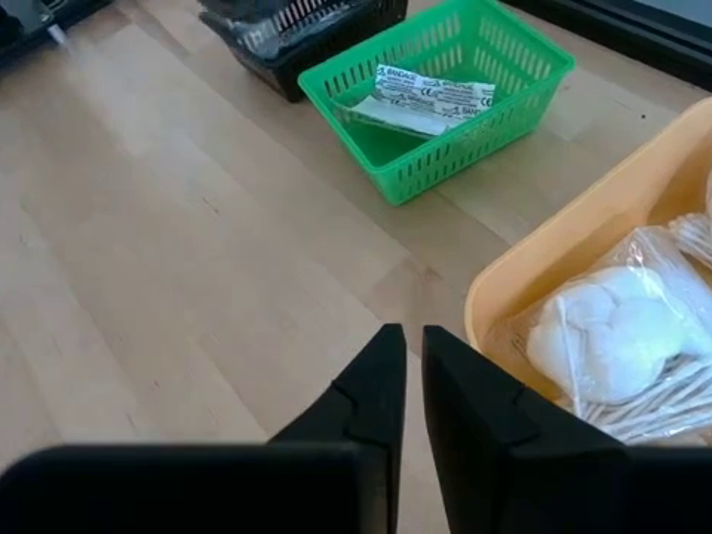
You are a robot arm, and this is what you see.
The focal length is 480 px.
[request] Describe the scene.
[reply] A black two-fingered gripper points over a light wooden surface. Around the far and right sides are black, green and orange plastic containers. The green one holds a printed packet, and the orange one holds white items in clear plastic bags.
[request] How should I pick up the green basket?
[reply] Grip its rim and keep it level.
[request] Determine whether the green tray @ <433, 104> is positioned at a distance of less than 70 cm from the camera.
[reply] yes
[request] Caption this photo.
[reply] A gripper hovers over a wooden surface with plastic baskets holding packaged supplies.
